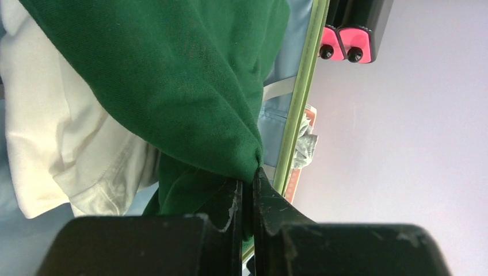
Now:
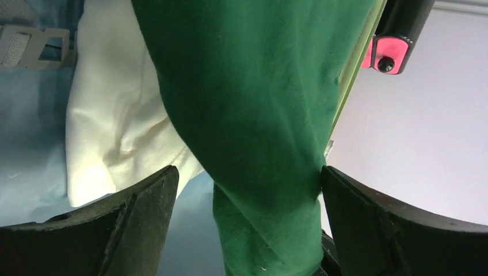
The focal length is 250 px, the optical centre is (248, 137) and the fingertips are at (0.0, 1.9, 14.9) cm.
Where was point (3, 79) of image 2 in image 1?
out of view
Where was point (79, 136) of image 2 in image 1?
[20, 155]
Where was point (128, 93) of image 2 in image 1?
[57, 112]
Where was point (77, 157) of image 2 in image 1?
[21, 173]
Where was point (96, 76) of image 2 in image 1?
[23, 102]
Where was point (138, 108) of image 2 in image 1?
[70, 124]
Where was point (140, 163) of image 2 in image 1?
[80, 169]
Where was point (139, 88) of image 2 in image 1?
[67, 107]
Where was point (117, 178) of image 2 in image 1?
[64, 186]
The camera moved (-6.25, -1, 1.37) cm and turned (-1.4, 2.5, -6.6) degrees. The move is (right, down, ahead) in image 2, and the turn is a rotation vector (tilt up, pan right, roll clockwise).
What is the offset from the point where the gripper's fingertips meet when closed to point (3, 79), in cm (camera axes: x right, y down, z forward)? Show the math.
In image 1: out of view, so can't triangulate
Depth by eye ≈ 13.1 cm
Right of the camera ≈ -13.0 cm
Down from the camera ≈ -3.1 cm
From the fingertips = (right, down, depth) - fingertips = (-13.0, -3.1, 13.1) - (0.0, 1.9, 14.9) = (-13.0, -5.0, -1.8) cm
Would closing now pinch that exact spot? no
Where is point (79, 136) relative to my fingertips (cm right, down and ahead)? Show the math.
In image 1: (20, 155)
Lens distortion: small
Without the rotation = (20, 155) rotated by (1.4, -2.5, 6.6) degrees = (-1, 121)
Disparity in x = -1 - 79 = -80 px
Pixels from centre = -1 - 248 = -249 px
Depth = (focal length * move right - pixels from centre * move ahead) / disparity = (250 * (-6.25) - (-249) * 1.37) / (-80) = (-1562.5 - (-341.13)) / (-80) = -1221.37 / (-80) = 15.3 cm
Right of the camera = (x - centre x) * depth / focal length = (79 - 248) * 15.3 / 250 = -10.3 cm
Down from the camera = (y - centre y) * depth / focal length = (136 - 137) * 15.3 / 250 = -0.1 cm
From the fingertips = (right, down, depth) - fingertips = (-10.3, -0.1, 15.3) - (0.0, 1.9, 14.9) = (-10.3, -2.0, 0.4) cm
Would closing now pinch that exact spot? no
